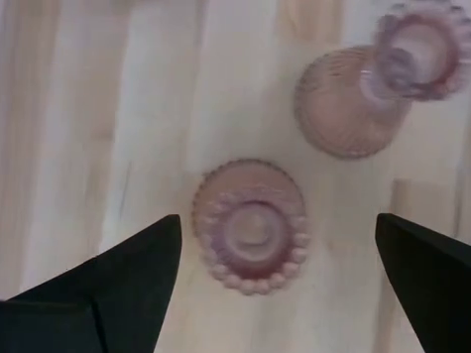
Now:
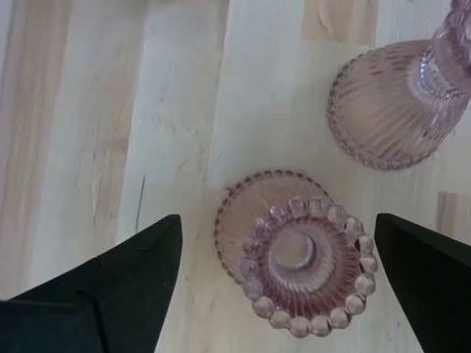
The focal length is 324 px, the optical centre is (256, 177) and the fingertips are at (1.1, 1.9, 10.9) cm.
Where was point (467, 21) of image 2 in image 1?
[396, 39]
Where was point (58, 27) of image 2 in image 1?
[49, 24]
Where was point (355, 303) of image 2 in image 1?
[290, 269]
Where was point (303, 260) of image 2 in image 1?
[263, 238]
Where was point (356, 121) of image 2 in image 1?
[318, 116]
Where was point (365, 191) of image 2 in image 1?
[329, 177]
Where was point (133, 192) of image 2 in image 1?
[119, 177]
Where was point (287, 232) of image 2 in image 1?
[245, 213]
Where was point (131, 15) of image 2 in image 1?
[116, 14]
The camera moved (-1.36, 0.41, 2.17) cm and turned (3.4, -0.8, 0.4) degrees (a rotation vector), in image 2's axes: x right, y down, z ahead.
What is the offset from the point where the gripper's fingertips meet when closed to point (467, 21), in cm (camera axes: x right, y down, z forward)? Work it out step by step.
Match in image 1: (396, 39)
Lens distortion: small
Without the rotation = (396, 39) rotated by (-3.4, 0.8, -0.4) degrees = (397, 59)
Disparity in x = 397 - 467 = -70 px
Pixels from centre = 397 - 256 = 141 px
Depth = (focal length * move right - pixels from centre * move ahead) / disparity = (324 * (-1.36) - 141 * 2.17) / (-70) = (-440.64 - 305.97) / (-70) = -746.61 / (-70) = 10.7 cm
Right of the camera = (x - centre x) * depth / focal length = (467 - 256) * 10.7 / 324 = 7.0 cm
Down from the camera = (y - centre y) * depth / focal length = (21 - 177) * 10.7 / 324 = -5.2 cm
Offset = (right, down, depth) - fingertips = (7.0, -5.2, 10.7) - (1.1, 1.9, 10.9) = (5.9, -7.1, -0.2) cm
Would closing now pinch that exact spot? no
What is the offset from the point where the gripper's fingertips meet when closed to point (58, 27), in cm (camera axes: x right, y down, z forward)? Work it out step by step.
Match in image 1: (49, 24)
Lens distortion: small
Without the rotation = (49, 24) rotated by (-3.4, 0.8, -0.4) degrees = (59, 49)
Disparity in y = 49 - 27 = 22 px
Pixels from centre = 49 - 177 = -128 px
Depth = (focal length * move down - pixels from centre * move ahead) / disparity = (324 * 0.41 - (-128) * 2.17) / 22 = (132.84 - (-277.76)) / 22 = 410.6 / 22 = 18.7 cm
Right of the camera ≈ -11.6 cm
Down from the camera ≈ -8.8 cm
Offset = (right, down, depth) - fingertips = (-11.6, -8.8, 18.7) - (1.1, 1.9, 10.9) = (-12.7, -10.7, 7.8) cm
Would closing now pinch that exact spot? no
